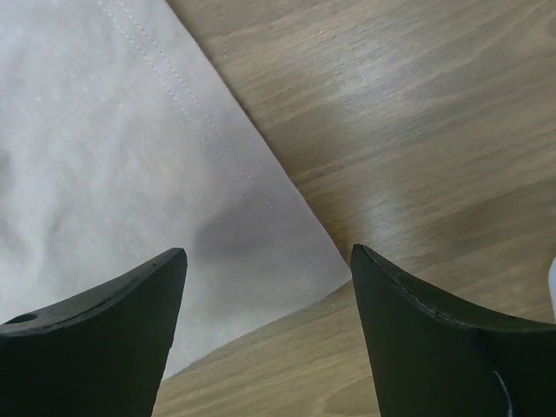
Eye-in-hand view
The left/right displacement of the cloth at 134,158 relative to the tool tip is 6.0cm to the left.
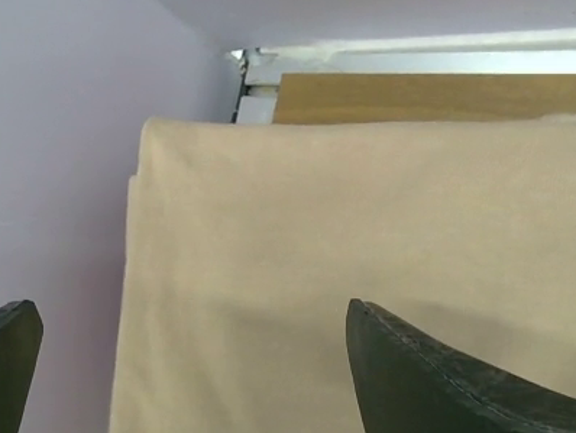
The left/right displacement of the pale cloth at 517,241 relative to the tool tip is 10.9cm to the right.
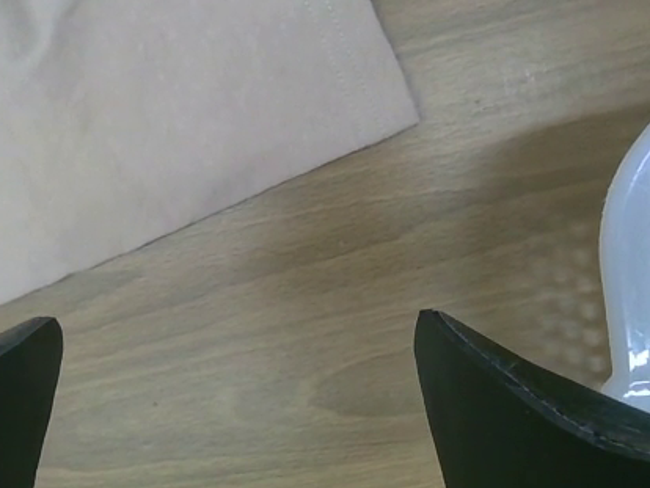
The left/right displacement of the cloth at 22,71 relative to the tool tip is 9.1cm to the left.
